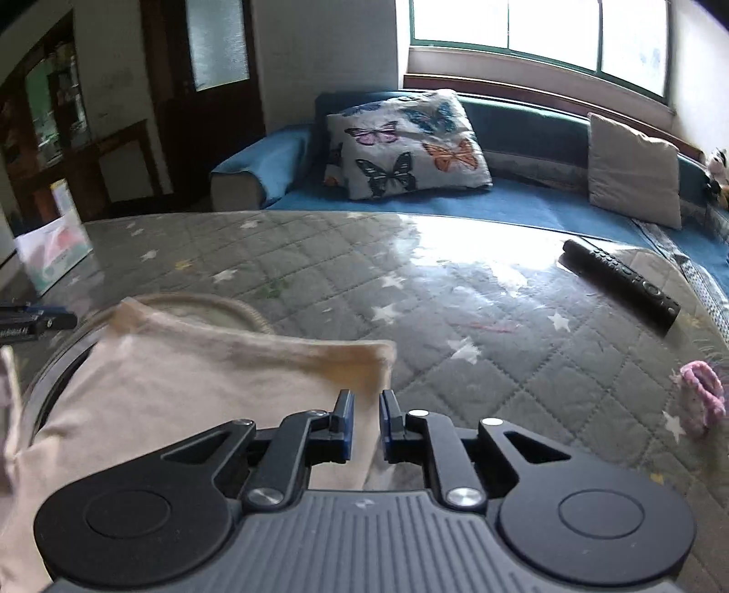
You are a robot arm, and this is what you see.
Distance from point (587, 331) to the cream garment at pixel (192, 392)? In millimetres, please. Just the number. 331
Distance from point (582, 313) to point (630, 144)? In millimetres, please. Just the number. 1570
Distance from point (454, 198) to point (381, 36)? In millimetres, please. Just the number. 979
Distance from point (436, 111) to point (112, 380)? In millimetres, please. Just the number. 1454
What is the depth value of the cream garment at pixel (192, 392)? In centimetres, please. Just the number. 22.5
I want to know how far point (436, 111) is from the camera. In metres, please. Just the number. 1.222
